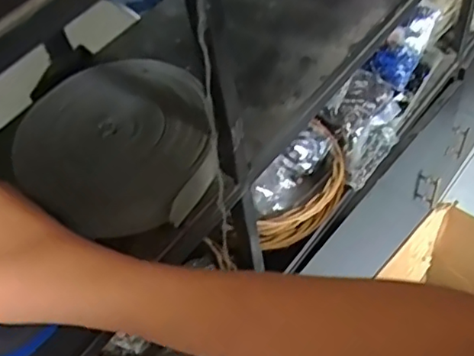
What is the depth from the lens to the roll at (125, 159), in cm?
52.5
